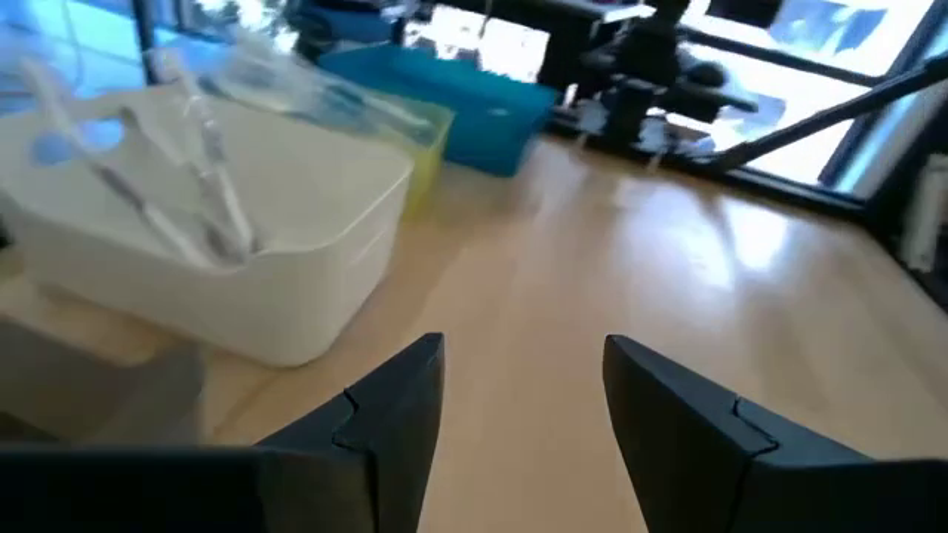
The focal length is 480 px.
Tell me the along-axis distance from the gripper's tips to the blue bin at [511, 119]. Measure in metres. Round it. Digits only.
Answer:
0.42
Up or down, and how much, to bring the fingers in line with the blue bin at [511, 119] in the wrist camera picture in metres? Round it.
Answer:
up 0.03
